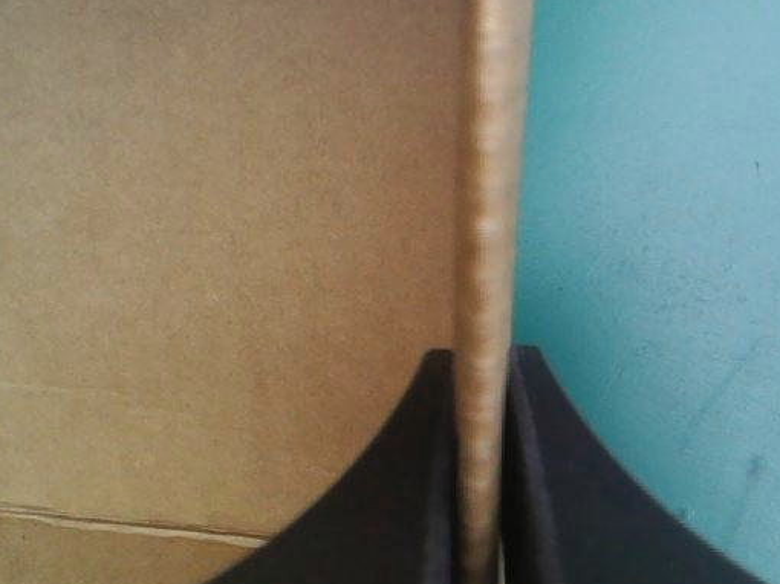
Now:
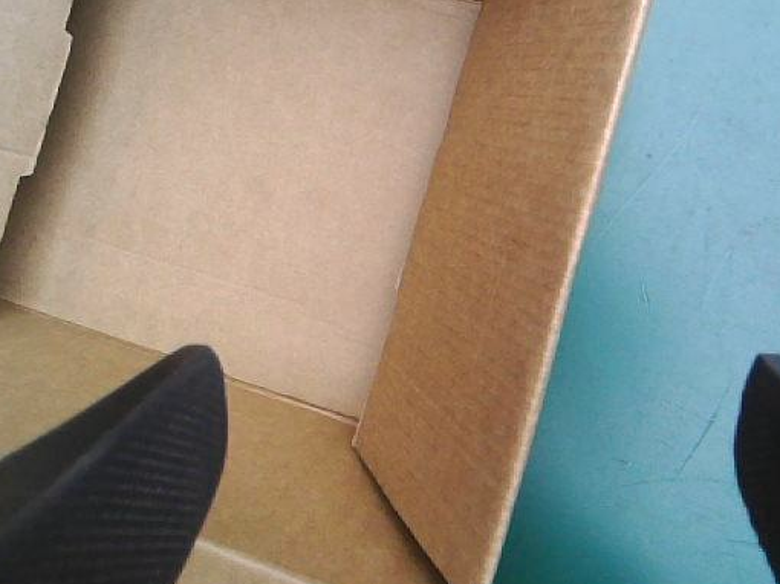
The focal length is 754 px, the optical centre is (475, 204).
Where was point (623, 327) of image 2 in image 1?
hidden
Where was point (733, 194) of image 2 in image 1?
[625, 322]
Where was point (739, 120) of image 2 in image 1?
[632, 263]
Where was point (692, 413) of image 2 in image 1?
hidden
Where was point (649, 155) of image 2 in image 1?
[561, 287]
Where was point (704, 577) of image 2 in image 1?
out of view
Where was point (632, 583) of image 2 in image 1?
out of view
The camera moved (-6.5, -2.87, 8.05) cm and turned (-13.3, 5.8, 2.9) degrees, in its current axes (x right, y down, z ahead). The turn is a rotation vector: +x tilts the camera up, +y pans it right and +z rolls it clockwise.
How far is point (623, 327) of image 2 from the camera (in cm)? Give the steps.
In image 1: hidden, so can't triangulate
Estimated depth ≈ 29.9 cm
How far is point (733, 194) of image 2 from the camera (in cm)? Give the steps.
In image 1: (625, 322)
Lens distortion: small
Corrected for the turn = (625, 322) rotated by (13.3, -5.8, -2.9) degrees = (547, 140)
Parallax in x = 547 - 733 = -186 px
Pixels from centre = 547 - 475 = 72 px
Depth = (focal length * move right - pixels from centre * move ahead) / parallax = (754 * (-6.5) - 72 * 8.05) / (-186) = (-4901 - 579.6) / (-186) = -5480.6 / (-186) = 29.5 cm
